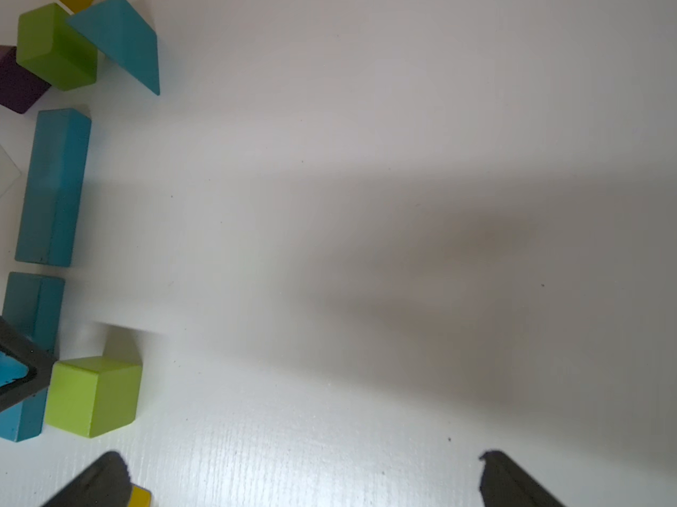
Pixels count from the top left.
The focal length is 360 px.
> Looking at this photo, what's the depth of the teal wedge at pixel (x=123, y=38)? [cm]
18.7 cm
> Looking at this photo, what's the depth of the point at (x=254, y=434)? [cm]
16.8 cm
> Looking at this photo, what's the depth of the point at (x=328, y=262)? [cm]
17.5 cm
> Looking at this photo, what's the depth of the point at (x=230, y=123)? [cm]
19.6 cm
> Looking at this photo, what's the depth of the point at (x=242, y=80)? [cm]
19.9 cm
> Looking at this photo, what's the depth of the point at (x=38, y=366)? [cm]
16.8 cm
